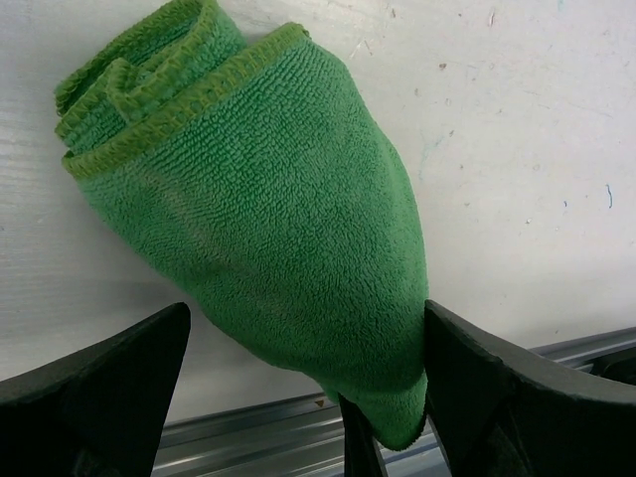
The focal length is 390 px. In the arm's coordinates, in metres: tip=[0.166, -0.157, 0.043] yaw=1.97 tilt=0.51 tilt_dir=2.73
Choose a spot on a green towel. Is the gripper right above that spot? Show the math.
Green towel: pixel (237, 161)
Going straight down, the gripper lands at: (303, 305)
Offset right in the image ~ -0.024 m
Offset up in the image ~ 0.064 m
Image right, in the arm's axes = (cos(yaw), sin(yaw)) = (cos(1.97), sin(1.97)) = (-0.389, 0.921)
Image up, in the arm's axes = (-sin(yaw), cos(yaw)) = (-0.921, -0.389)
Move = offset right * image right + offset up * image up = -0.024 * (-0.389, 0.921) + 0.064 * (-0.921, -0.389) = (-0.050, -0.047) m
Goal = tip + move = (0.166, -0.157) + (-0.050, -0.047) = (0.116, -0.204) m
Distance to move = sqrt((-0.050)**2 + (-0.047)**2) = 0.069 m
Lined up (within 0.02 m)? 0.069 >= 0.02, so no
